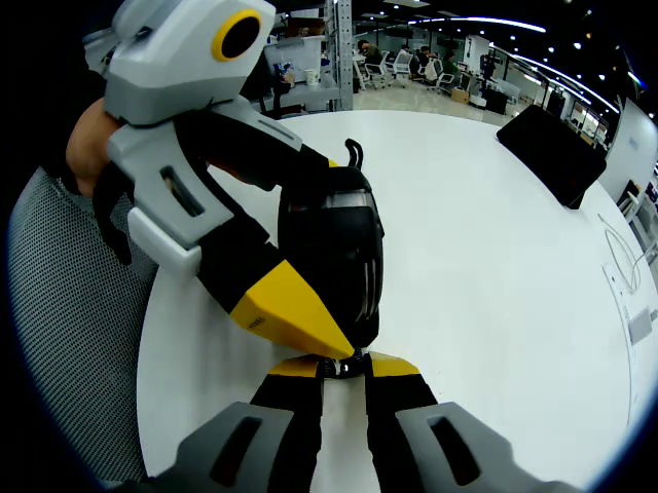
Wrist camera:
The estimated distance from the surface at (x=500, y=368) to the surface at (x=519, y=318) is 5 cm.
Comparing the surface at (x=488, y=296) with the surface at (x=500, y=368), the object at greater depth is the surface at (x=488, y=296).
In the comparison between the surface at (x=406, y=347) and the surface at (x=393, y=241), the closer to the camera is the surface at (x=406, y=347).
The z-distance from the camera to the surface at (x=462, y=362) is 11 cm.
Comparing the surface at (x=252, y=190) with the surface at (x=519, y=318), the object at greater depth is the surface at (x=252, y=190).
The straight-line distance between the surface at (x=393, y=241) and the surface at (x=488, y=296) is 9 cm.
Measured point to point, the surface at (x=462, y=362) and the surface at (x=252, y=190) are 26 cm apart.
